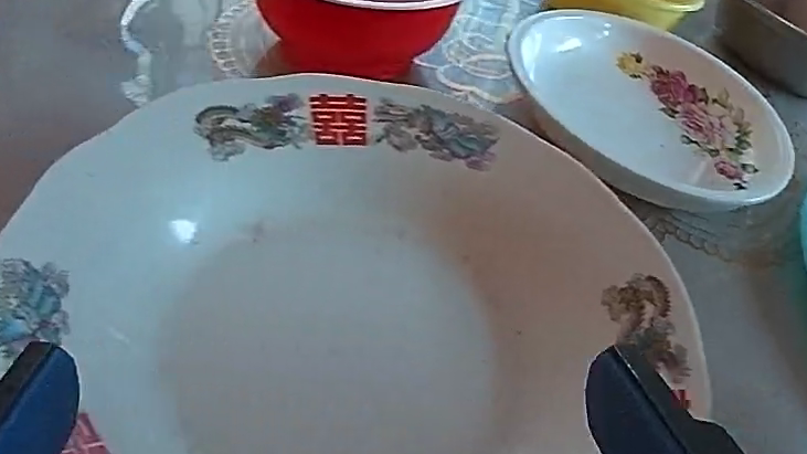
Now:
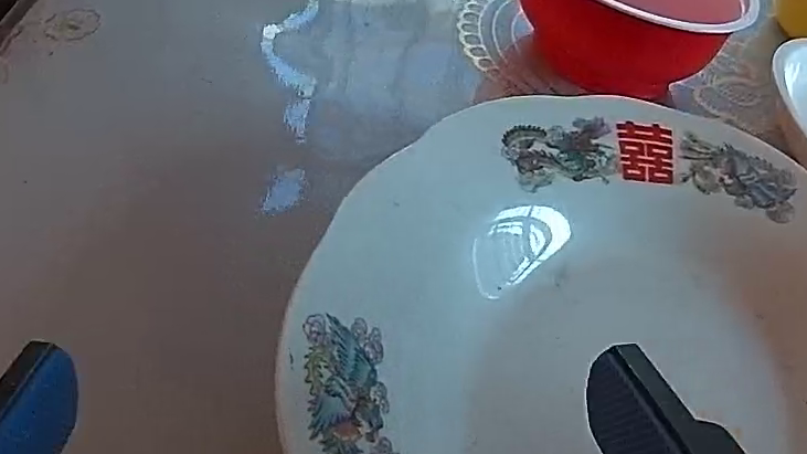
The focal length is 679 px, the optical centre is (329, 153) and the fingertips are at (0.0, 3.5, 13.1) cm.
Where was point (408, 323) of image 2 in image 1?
[100, 269]
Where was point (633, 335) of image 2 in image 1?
[326, 277]
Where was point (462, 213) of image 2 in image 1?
[155, 181]
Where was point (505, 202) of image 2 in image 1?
[196, 171]
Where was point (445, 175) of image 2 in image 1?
[140, 150]
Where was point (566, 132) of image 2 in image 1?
[259, 108]
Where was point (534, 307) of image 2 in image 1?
[228, 257]
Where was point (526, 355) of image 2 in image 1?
[216, 295]
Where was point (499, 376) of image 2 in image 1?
[189, 312]
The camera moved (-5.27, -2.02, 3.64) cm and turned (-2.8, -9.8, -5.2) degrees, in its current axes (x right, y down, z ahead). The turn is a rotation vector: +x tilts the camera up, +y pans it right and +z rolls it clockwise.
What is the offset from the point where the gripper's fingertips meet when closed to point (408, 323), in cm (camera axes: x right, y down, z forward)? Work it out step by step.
In image 1: (100, 269)
Lens distortion: too large to triangulate
Depth by eye ≈ 14.8 cm
Right of the camera = (x − centre x) × depth / focal length = (408 − 329) × 14.8 / 679 = 1.7 cm
Down from the camera = (y − centre y) × depth / focal length = (323 − 153) × 14.8 / 679 = 3.7 cm
Offset = (right, down, depth) − fingertips = (1.7, 3.7, 14.8) − (0.0, 3.5, 13.1) = (1.7, 0.2, 1.7) cm
Between the fingers? no
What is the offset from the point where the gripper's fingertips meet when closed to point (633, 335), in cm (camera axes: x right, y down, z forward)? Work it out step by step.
In image 1: (326, 277)
Lens distortion: too large to triangulate
Depth by eye ≈ 16.9 cm
Right of the camera ≈ 8.4 cm
Down from the camera ≈ 5.0 cm
Offset = (right, down, depth) − fingertips = (8.4, 5.0, 16.9) − (0.0, 3.5, 13.1) = (8.4, 1.5, 3.8) cm
Between the fingers? no
